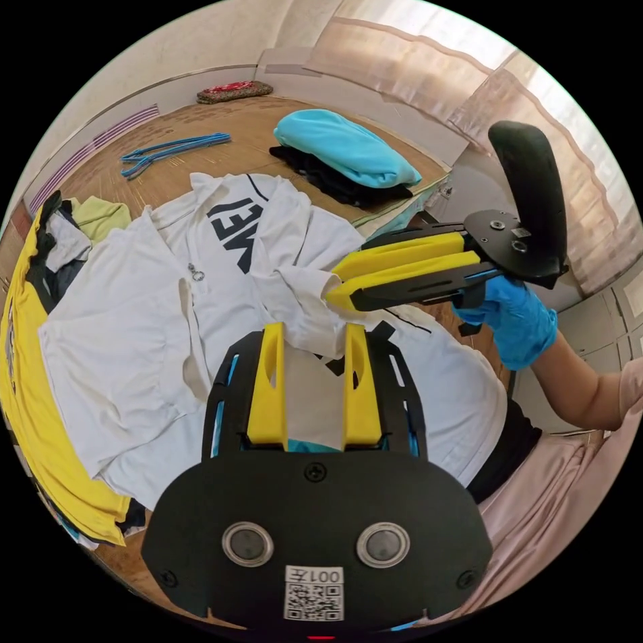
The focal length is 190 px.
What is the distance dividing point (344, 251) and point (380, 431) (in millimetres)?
209

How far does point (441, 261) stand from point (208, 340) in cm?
21.3

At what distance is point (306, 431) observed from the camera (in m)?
0.167

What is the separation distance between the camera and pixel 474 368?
182 millimetres

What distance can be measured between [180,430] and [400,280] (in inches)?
9.05

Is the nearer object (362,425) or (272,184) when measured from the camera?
(362,425)

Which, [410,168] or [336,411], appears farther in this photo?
[410,168]

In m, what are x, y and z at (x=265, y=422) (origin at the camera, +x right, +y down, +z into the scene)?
(-0.021, 0.038, 0.064)

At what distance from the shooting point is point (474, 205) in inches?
37.44

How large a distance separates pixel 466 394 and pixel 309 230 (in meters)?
0.278

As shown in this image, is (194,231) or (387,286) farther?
(194,231)

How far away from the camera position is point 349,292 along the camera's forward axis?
0.118 m

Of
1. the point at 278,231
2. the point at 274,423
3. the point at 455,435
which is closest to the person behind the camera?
the point at 274,423

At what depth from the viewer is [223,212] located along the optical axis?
0.252 m

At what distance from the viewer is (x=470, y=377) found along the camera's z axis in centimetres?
17.6

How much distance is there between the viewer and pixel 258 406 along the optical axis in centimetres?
6.9

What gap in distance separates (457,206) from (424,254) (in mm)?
1558

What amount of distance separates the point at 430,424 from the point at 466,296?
0.442 ft

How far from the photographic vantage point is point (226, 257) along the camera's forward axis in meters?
0.220

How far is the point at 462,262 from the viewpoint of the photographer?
97 millimetres

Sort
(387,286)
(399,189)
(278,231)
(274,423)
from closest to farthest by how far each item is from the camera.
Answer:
(274,423), (387,286), (278,231), (399,189)

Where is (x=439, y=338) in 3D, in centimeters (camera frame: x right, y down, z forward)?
(13.7, 1.9, 19.6)

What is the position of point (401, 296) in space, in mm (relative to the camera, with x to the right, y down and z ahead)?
(46, -15, 103)
